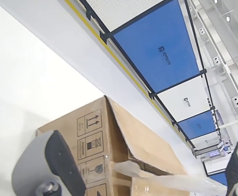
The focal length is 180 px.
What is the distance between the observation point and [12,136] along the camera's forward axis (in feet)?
1.014

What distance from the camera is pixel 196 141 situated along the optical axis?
5.315 meters

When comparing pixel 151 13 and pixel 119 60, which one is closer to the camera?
pixel 151 13

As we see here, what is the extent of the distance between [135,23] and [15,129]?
237.9 centimetres

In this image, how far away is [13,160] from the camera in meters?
0.290

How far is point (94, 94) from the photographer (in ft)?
1.918

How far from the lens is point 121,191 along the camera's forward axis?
21.2 centimetres

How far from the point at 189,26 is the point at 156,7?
532mm

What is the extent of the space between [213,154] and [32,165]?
7154mm

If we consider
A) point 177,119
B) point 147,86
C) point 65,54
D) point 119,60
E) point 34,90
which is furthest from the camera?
point 177,119

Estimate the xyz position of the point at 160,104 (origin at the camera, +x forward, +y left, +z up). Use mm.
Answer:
(3764, -891, -133)

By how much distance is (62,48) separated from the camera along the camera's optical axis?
5.683 ft

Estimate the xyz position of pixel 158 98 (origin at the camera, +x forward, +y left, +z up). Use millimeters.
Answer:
(3577, -805, 7)

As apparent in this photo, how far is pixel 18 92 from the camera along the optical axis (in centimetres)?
36.2

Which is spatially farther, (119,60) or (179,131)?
(179,131)

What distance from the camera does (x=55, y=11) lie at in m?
1.879

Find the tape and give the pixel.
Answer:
(166, 177)

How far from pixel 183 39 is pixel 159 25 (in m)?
0.419
